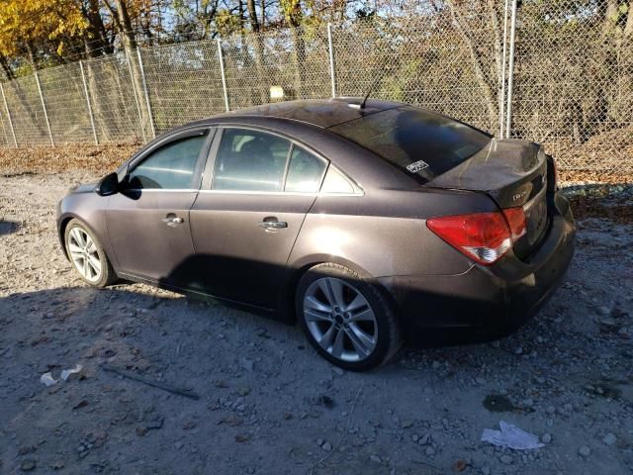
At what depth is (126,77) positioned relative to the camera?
1349 centimetres

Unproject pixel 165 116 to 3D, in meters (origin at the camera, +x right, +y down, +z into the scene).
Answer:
(-3.59, -2.88, 12.41)

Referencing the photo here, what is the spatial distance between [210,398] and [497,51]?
6.35 m

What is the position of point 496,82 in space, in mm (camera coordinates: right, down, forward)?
(2599, -2241, 7559)

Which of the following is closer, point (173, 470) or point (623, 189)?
point (173, 470)

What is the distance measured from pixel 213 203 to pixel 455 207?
69.4 inches

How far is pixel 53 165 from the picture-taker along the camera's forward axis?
13.4m

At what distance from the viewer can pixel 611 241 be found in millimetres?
4879

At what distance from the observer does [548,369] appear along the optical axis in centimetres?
313

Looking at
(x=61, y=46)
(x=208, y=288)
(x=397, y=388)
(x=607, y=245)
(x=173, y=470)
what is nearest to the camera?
(x=173, y=470)

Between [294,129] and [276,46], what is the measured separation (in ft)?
23.1

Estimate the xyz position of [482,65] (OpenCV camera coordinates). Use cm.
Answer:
(242, -251, 763)

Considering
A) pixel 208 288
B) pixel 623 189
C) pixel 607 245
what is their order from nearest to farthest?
pixel 208 288 → pixel 607 245 → pixel 623 189

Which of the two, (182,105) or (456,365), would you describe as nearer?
(456,365)

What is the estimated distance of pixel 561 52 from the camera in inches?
276

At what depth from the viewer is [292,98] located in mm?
9961

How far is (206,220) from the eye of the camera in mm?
3738

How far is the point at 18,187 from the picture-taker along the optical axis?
10.7m

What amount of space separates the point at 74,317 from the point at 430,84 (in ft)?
19.7

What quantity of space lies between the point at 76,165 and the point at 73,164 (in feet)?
0.85

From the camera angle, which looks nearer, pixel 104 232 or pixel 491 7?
pixel 104 232

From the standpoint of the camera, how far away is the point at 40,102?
696 inches

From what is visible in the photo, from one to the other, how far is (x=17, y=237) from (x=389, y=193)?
5857 mm
